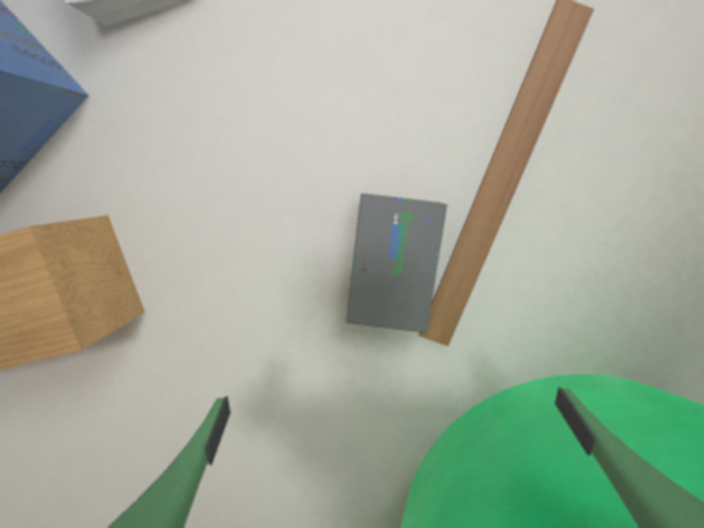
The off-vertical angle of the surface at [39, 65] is 0°.
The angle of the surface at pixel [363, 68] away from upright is 90°.
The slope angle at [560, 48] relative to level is 0°.
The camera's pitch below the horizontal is 78°.
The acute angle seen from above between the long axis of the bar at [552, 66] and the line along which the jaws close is 69°.
